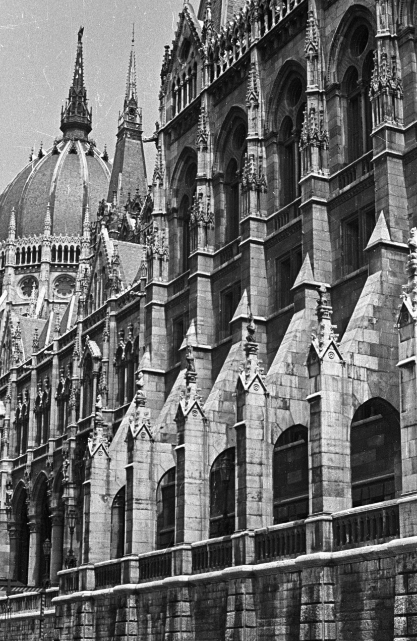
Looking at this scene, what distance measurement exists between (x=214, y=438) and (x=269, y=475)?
5.04 m

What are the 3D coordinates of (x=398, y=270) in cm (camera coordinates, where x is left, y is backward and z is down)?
(-598, -3470, -156)

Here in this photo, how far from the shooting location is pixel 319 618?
1159 inches

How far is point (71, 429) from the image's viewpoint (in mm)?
61028

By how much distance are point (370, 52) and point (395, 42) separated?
2.72m

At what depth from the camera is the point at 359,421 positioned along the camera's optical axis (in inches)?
1413

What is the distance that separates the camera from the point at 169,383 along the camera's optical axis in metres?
49.7

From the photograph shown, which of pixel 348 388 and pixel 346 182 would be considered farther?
pixel 346 182

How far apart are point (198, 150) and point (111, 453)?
14.0 metres

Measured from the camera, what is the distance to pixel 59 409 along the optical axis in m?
65.8

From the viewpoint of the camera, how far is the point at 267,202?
44.1 meters

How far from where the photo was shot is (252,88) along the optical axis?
45.3 meters

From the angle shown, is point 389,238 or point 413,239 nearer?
point 413,239

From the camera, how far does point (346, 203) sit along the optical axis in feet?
127

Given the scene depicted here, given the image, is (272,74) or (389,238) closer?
(389,238)

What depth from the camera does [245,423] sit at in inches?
1375

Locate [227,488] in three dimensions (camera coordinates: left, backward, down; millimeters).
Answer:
(-726, -41740, 6358)

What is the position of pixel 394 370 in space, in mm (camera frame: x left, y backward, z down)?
(-5572, -33074, 1506)

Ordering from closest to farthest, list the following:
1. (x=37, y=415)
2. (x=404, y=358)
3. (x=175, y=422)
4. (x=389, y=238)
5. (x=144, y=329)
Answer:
(x=404, y=358) → (x=389, y=238) → (x=175, y=422) → (x=144, y=329) → (x=37, y=415)

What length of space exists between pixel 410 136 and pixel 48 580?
34134 millimetres

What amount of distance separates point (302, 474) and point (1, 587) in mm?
29816

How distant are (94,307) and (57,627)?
64.2 ft

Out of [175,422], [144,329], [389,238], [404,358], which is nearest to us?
[404,358]
